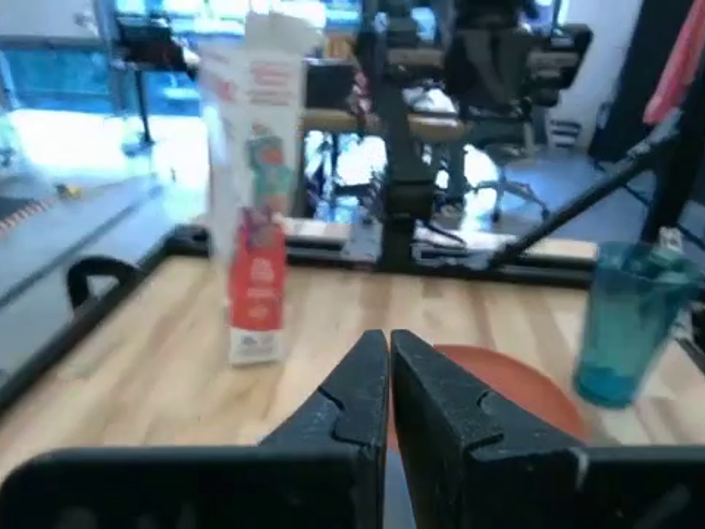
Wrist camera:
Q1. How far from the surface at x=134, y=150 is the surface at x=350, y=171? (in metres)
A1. approximately 2.424 m

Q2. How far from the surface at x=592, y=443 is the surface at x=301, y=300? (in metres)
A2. approximately 0.382 m

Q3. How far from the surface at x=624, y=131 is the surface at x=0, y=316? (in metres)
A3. approximately 4.771 m

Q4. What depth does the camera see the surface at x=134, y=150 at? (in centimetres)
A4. approximately 435.4 cm

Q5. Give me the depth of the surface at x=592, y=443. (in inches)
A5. approximately 17.8 in

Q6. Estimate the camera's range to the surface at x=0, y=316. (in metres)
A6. approximately 2.020 m

